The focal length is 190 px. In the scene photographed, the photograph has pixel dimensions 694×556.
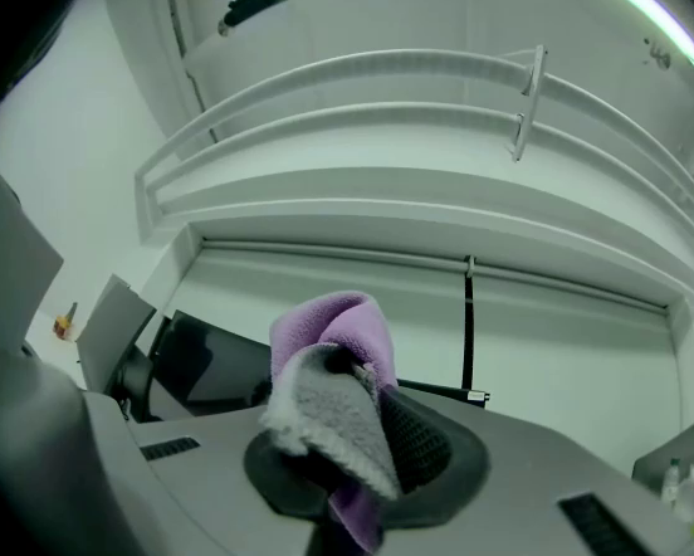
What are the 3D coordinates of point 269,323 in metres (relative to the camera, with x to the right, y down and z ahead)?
(-0.357, 0.205, 0.841)

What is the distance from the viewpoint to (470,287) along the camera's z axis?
73.1 centimetres

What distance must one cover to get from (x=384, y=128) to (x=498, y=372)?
41.17 inches

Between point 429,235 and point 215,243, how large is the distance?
141.8 cm

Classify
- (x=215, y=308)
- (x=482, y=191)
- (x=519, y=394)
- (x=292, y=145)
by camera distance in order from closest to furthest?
(x=519, y=394)
(x=482, y=191)
(x=292, y=145)
(x=215, y=308)

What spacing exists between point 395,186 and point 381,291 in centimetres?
49.2

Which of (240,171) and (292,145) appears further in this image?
(240,171)

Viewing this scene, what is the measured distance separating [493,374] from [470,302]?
0.995 ft

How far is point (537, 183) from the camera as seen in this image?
561 millimetres

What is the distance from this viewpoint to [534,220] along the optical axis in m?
0.637

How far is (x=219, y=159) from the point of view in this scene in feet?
3.361

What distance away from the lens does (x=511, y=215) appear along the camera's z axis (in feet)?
2.239

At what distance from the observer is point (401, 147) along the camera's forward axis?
2.324 feet

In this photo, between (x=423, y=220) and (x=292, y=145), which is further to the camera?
(x=292, y=145)

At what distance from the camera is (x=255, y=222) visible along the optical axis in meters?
1.031

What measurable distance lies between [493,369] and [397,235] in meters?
0.665

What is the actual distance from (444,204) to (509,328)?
0.622 meters

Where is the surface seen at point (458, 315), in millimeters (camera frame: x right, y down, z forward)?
(446, 147, 679)

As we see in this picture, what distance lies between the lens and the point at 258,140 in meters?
0.839

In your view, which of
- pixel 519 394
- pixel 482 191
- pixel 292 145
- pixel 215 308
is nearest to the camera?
pixel 519 394

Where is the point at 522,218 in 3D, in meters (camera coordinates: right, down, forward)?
(0.808, -0.301, 0.662)

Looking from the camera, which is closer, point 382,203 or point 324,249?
point 382,203

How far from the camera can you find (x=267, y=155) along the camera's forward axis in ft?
3.061
